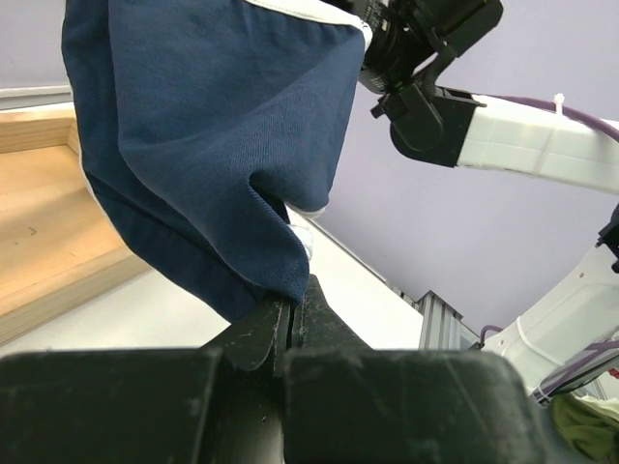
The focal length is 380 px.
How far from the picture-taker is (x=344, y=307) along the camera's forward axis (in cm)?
62.0

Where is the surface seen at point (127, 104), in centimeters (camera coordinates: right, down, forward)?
(-6.6, -4.7, 13.3)

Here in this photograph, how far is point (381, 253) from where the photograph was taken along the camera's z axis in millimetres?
797

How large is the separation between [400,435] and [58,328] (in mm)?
420

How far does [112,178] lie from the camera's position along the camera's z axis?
0.482ft

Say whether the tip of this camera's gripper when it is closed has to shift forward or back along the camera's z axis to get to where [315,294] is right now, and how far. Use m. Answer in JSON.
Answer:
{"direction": "back", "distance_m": 0.035}

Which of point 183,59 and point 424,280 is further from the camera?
point 424,280

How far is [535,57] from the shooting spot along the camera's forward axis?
569 mm

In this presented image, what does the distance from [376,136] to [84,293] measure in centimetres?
53.3

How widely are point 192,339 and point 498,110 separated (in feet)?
1.258

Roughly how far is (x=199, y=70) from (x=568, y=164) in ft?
1.035

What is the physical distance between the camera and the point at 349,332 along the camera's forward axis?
87mm

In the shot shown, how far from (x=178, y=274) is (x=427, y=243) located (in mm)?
668

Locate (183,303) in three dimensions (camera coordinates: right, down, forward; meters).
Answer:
(-0.156, 0.079, 0.456)

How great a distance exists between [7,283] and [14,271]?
16mm

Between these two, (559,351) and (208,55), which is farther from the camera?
(559,351)

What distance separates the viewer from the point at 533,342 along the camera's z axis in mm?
408

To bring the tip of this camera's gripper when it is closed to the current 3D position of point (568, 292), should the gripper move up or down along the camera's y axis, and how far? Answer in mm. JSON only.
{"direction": "down", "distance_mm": 41}

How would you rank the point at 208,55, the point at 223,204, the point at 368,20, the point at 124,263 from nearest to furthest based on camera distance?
the point at 223,204 → the point at 208,55 → the point at 368,20 → the point at 124,263

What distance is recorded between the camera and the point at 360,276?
707mm

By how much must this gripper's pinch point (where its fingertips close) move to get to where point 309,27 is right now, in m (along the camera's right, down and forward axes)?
(0.004, -0.105, 0.009)

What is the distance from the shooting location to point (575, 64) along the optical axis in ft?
1.819

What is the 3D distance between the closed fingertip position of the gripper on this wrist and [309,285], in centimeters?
2.7

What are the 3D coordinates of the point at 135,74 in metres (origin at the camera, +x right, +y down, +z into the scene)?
(-0.063, -0.058, 0.134)

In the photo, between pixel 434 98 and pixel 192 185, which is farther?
pixel 434 98

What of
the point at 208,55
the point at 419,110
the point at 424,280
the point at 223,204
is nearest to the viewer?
the point at 223,204

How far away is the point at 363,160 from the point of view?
0.728 meters
